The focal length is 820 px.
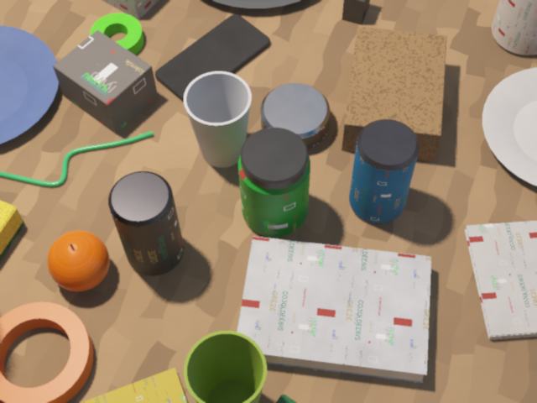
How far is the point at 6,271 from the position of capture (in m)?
0.930

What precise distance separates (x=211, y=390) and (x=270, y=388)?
62 mm

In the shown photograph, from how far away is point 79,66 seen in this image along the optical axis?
1.003 metres

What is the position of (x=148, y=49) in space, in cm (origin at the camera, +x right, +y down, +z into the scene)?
(-16.0, -20.3, 109.5)

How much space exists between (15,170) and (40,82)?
127mm

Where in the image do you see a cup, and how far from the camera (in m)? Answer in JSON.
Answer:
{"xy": [217, 107], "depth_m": 0.984}

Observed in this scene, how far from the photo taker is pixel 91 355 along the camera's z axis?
2.840 feet

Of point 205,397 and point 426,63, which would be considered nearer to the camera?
point 205,397

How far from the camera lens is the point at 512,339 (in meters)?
0.881

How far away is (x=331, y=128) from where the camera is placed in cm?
102.5

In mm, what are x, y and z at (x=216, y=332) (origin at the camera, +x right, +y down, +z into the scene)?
(-50, 124, 778)

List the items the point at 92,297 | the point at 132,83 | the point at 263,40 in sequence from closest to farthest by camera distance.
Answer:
the point at 92,297 < the point at 132,83 < the point at 263,40

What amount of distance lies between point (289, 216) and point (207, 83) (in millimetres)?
184

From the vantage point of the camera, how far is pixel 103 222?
96.1 cm

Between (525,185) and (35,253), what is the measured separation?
1.902 ft

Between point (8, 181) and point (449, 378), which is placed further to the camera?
point (8, 181)

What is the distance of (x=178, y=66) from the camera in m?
1.068

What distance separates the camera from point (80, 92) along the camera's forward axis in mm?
1004

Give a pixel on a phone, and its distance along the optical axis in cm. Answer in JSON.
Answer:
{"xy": [213, 54], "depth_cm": 107.8}
